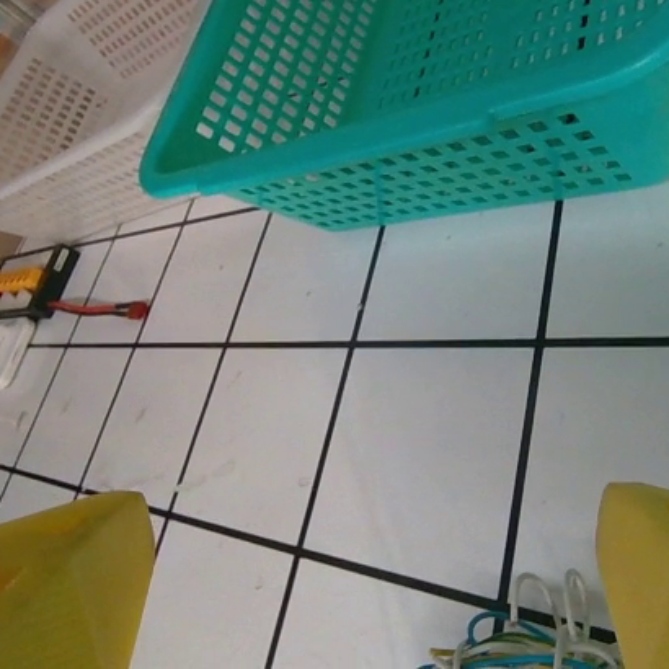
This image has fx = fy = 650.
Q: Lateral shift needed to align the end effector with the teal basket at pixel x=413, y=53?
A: right: 3.2 cm
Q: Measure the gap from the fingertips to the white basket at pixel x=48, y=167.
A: 38.8 cm
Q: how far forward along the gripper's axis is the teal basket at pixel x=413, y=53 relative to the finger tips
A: 35.5 cm
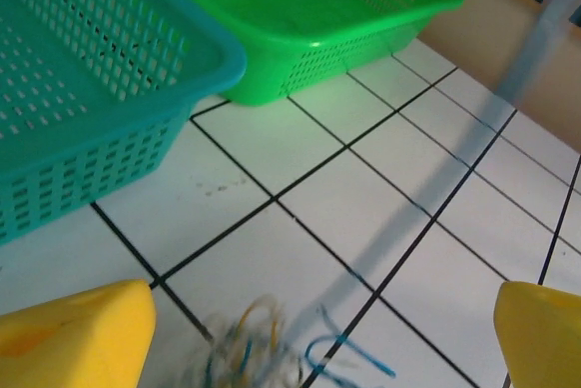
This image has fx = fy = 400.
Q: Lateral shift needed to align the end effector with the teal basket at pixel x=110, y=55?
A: left: 15.1 cm
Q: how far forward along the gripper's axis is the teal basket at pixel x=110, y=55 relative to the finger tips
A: 21.4 cm
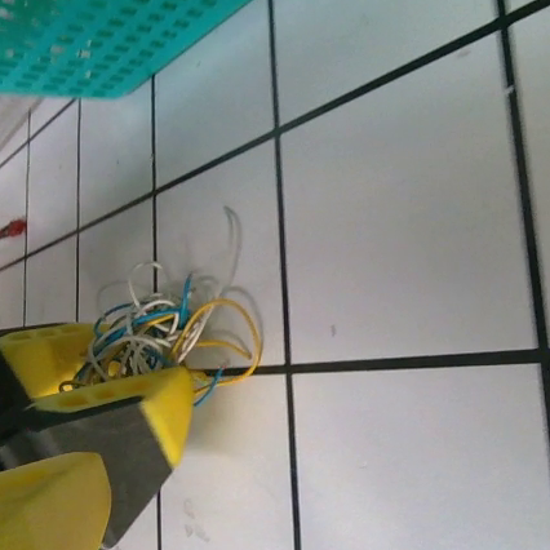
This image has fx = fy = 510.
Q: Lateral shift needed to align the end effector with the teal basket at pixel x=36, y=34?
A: left: 12.6 cm
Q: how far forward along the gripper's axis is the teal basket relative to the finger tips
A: 17.4 cm
